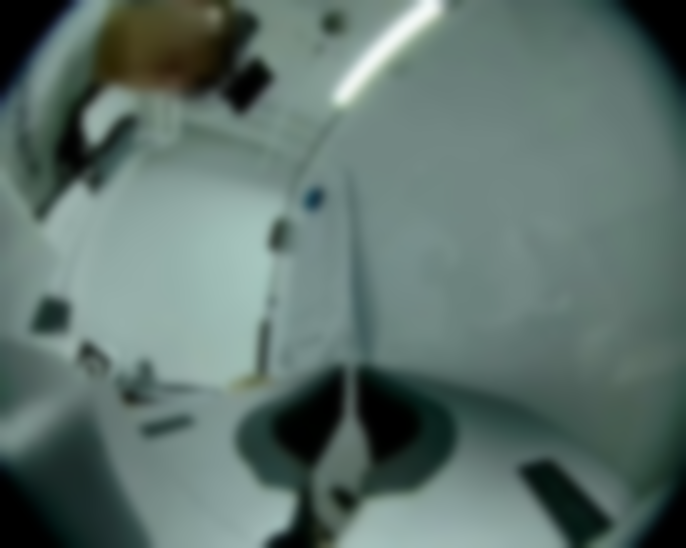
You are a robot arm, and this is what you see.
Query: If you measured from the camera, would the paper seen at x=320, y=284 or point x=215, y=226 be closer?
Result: paper seen at x=320, y=284
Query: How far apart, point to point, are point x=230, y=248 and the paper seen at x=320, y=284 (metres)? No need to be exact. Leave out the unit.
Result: 1.8
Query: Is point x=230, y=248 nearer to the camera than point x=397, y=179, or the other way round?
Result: point x=397, y=179
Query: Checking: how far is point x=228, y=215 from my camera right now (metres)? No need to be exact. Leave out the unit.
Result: 1.6
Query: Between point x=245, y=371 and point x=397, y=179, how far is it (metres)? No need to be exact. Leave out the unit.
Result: 1.9
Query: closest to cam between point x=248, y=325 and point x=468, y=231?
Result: point x=468, y=231
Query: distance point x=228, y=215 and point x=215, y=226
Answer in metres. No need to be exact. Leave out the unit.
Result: 0.2
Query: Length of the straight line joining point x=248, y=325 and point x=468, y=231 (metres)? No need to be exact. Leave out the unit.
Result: 1.8
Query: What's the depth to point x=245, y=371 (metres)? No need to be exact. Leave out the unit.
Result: 1.4
